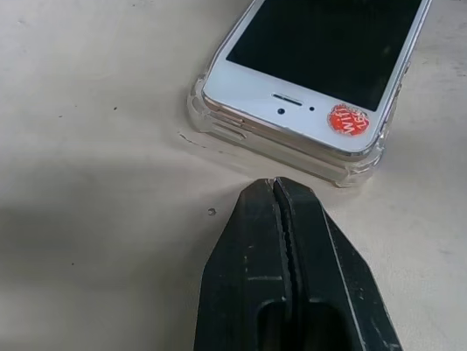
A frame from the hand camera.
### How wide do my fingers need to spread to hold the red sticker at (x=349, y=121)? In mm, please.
~12 mm

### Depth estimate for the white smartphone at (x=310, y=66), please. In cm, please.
~11.1 cm

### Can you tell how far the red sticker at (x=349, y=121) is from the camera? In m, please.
~0.101 m

